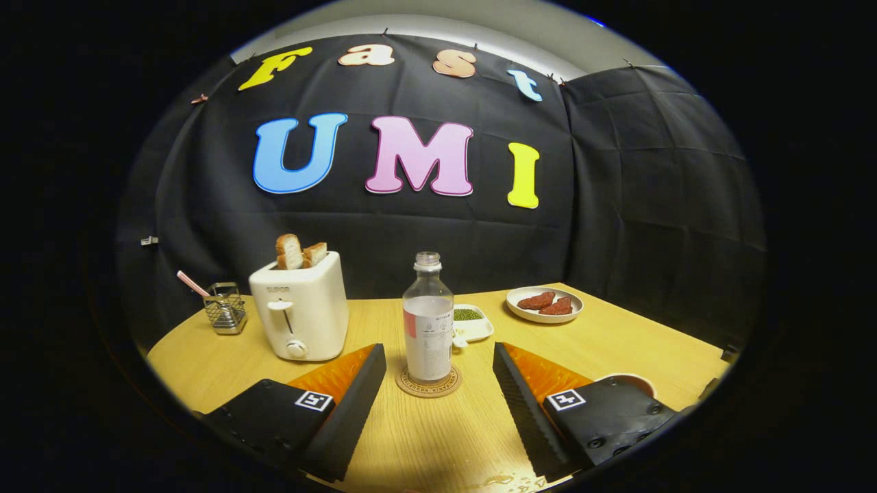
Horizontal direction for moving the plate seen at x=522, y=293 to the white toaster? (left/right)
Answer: left
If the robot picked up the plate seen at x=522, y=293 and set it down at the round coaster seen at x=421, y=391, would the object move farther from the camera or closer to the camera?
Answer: closer
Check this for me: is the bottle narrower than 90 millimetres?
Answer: Yes
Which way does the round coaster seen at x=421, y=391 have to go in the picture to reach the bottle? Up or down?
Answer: up
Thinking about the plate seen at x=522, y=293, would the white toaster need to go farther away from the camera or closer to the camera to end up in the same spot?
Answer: farther
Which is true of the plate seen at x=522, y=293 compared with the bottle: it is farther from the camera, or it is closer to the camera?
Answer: farther
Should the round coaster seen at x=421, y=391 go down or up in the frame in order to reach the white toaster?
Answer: up
